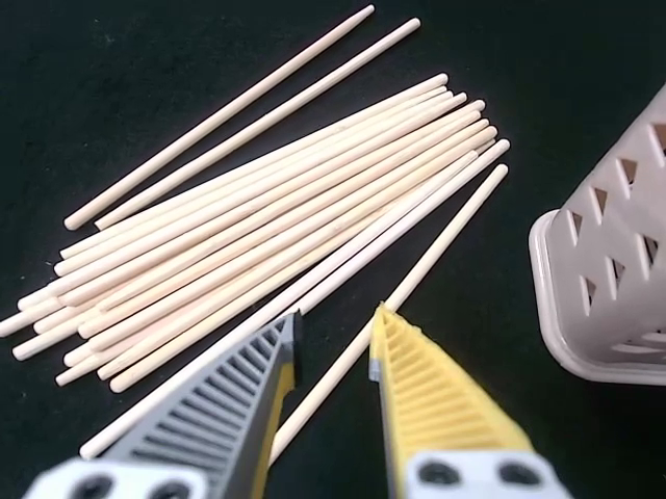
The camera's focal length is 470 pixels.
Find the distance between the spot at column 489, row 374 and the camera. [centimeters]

approximately 18 cm

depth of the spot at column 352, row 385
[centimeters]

approximately 17 cm

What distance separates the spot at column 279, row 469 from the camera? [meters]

approximately 0.16 m

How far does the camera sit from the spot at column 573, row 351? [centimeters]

approximately 17 cm

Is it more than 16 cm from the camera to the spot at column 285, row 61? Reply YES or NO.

YES

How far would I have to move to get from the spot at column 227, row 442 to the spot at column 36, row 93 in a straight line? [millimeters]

approximately 215 mm

